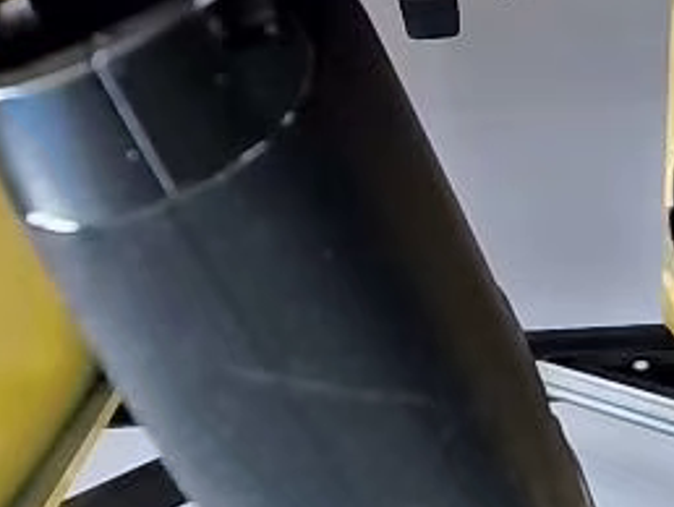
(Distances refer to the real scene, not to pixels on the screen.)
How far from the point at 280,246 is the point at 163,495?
40.1 centimetres

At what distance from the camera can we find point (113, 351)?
69 millimetres

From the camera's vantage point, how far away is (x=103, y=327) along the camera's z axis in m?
0.067

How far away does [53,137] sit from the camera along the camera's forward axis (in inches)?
2.18

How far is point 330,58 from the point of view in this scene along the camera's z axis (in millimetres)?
61

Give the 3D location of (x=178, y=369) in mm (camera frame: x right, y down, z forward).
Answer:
(-12, 9, 68)

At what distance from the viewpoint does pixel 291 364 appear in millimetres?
69

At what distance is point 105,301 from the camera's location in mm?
64

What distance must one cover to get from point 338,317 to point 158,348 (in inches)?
0.57

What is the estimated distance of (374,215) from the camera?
0.221ft

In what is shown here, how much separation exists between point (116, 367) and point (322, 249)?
2.0cm

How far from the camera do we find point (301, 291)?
66 mm

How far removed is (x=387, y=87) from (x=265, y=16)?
16 mm

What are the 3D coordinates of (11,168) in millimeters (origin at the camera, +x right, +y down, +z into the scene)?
(-23, -6, 59)

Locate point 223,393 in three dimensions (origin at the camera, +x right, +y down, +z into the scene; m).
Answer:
(-0.009, 0.011, 0.070)

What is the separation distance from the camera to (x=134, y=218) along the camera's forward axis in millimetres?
59
